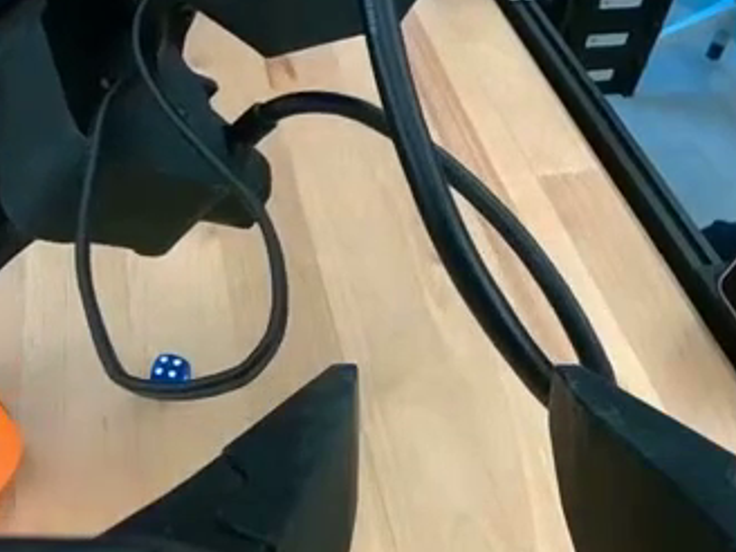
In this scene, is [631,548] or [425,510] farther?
[425,510]

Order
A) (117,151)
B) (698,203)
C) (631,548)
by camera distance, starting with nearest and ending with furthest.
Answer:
1. (631,548)
2. (117,151)
3. (698,203)

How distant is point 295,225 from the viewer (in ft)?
1.301

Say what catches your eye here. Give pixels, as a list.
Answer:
- loose cable [279, 295]

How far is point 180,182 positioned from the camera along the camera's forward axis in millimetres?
187

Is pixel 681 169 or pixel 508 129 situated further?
pixel 681 169

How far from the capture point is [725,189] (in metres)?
1.419

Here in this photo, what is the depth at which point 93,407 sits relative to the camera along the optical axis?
32.7 centimetres

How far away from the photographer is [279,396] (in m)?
0.335

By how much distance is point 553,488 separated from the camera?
320 mm

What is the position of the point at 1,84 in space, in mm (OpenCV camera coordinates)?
(-91, -48, 181)

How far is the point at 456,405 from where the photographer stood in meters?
0.339

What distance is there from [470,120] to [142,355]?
0.808ft

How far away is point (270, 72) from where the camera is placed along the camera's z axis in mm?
479

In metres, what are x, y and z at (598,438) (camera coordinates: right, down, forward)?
(0.027, 0.019, 0.085)

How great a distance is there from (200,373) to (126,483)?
5.7 centimetres

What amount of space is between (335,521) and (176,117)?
0.416 feet

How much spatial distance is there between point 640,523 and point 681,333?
313 millimetres
